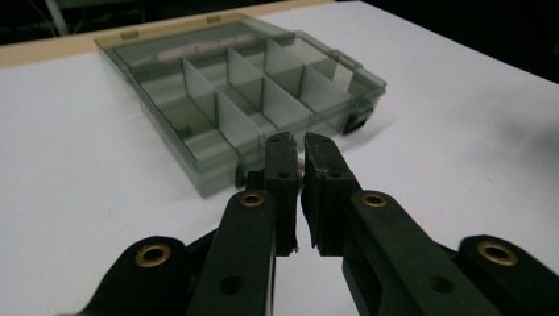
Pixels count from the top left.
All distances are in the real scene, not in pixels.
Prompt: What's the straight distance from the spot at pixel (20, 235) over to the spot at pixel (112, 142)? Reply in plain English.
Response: The segment joining the spot at pixel (20, 235) and the spot at pixel (112, 142) has a length of 89 millimetres.

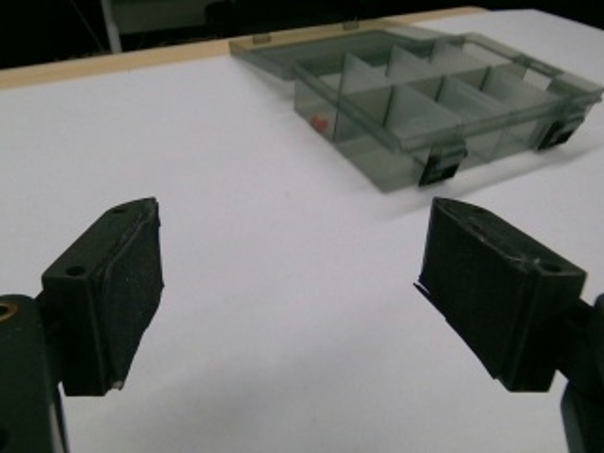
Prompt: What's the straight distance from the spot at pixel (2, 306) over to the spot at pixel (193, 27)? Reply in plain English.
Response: The segment joining the spot at pixel (2, 306) and the spot at pixel (193, 27) has a length of 1816 millimetres.

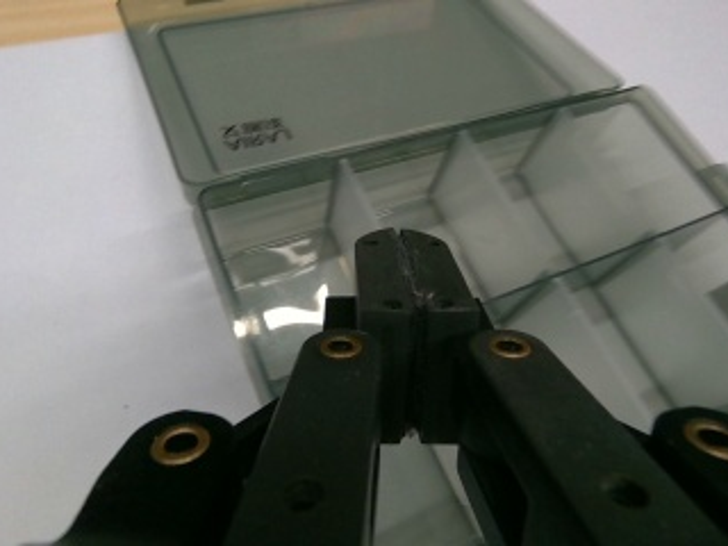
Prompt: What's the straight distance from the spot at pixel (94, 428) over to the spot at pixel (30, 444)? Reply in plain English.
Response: The segment joining the spot at pixel (94, 428) and the spot at pixel (30, 444) has a length of 18 millimetres.

